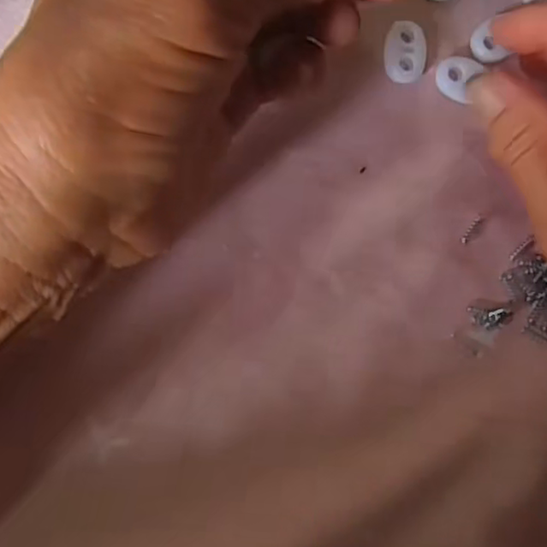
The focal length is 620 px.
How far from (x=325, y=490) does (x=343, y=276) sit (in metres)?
0.074

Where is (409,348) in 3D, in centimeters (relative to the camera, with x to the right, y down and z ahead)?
(5.0, 2.7, 22.3)

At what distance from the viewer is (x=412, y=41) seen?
8.58 inches

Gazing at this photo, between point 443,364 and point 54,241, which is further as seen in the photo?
point 443,364

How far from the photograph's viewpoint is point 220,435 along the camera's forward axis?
22.1cm

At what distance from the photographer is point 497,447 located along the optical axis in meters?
0.214

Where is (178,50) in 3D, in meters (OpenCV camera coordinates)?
(-0.020, -0.047, 0.128)

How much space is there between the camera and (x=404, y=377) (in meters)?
0.222

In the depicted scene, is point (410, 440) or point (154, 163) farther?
point (410, 440)

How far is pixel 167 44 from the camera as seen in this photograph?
0.415ft

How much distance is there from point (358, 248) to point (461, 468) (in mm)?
85

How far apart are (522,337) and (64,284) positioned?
16.0cm

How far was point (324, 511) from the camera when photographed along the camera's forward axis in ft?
0.709

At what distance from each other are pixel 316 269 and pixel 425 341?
0.157 feet

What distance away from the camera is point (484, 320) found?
22.5 cm

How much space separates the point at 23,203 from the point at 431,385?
0.151 meters

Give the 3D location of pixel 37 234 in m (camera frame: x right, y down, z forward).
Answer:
(-0.051, -0.009, 0.139)

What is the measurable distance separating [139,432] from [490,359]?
0.128m

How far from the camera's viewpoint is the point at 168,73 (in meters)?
0.129

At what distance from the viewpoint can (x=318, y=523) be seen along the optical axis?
0.216m

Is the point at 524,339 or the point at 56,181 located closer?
the point at 56,181
